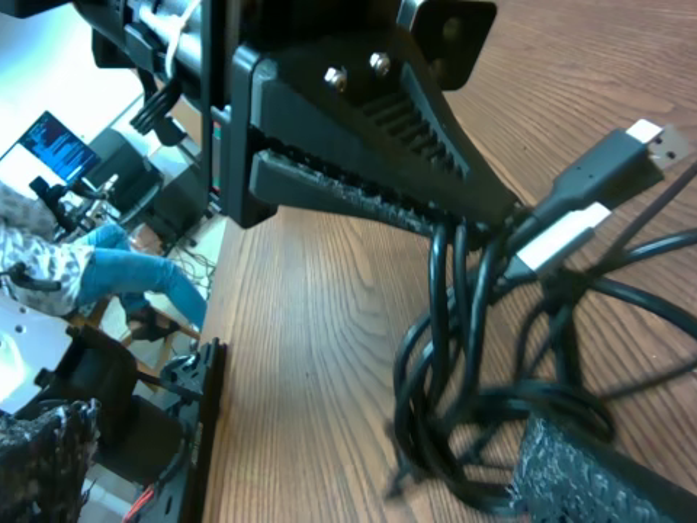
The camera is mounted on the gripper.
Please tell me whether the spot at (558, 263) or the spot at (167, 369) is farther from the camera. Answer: The spot at (167, 369)
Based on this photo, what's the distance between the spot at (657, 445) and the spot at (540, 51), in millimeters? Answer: Around 494 mm
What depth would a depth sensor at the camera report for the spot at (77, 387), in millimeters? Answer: Around 338 mm
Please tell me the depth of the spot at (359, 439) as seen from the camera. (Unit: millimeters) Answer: Around 348 mm
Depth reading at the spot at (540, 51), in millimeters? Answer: Around 585 mm
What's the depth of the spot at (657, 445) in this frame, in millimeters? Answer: Around 240 mm
